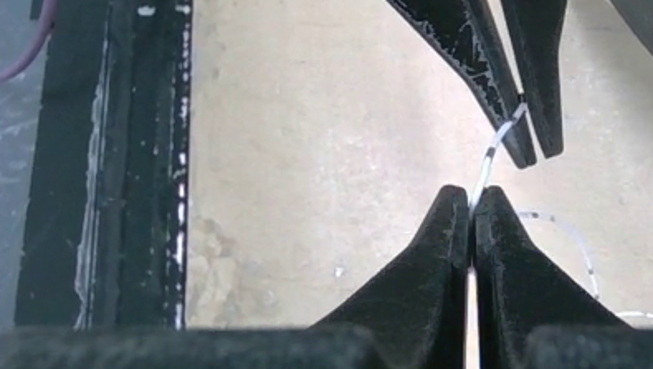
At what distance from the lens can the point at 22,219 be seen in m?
0.510

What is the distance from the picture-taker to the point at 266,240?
0.439m

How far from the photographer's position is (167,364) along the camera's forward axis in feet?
0.120

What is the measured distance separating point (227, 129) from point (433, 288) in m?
0.391

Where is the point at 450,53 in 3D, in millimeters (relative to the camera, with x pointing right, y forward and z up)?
(25, 143, 27)

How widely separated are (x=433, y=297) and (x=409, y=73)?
0.353 meters

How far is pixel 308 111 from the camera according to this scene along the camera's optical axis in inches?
17.81

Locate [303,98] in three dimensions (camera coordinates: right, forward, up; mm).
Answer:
(-12, 457, 54)

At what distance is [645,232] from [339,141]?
18.5 centimetres

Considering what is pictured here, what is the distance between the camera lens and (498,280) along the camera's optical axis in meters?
0.093

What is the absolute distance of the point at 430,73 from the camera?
423 mm

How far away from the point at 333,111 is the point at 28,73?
0.236 meters

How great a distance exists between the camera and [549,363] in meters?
0.034

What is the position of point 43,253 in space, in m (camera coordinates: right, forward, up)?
(-0.170, 0.495, -0.041)

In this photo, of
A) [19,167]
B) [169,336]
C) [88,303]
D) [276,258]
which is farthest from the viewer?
[19,167]

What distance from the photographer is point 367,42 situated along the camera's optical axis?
449 mm

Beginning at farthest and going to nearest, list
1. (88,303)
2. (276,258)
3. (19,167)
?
1. (19,167)
2. (88,303)
3. (276,258)

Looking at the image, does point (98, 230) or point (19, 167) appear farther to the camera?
point (19, 167)

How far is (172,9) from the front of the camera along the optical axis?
0.519m

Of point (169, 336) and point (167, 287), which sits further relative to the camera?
point (167, 287)

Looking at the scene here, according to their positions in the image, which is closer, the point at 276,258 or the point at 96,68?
the point at 276,258

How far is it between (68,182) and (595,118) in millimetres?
335

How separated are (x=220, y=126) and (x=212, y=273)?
9.3 cm
